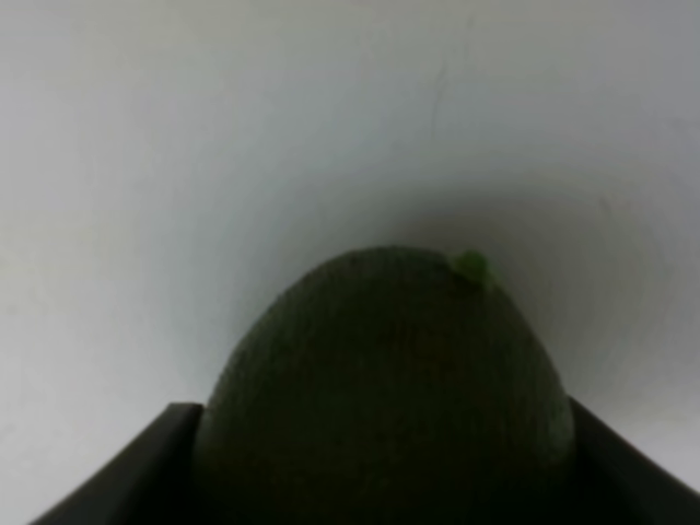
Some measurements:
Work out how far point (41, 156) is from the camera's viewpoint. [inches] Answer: 5.1
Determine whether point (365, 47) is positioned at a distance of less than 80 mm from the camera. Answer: no
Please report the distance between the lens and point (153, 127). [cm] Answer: 12.6
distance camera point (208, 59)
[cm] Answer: 12.1
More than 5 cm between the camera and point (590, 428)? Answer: yes
